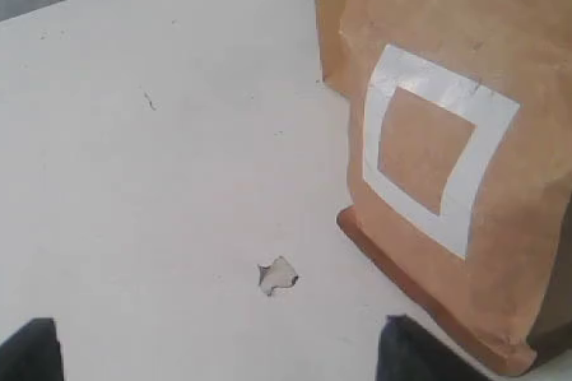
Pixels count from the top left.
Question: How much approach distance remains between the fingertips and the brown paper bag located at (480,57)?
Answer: 121 mm

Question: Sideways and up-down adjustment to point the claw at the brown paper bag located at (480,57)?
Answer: 92 mm to the right, 39 mm up

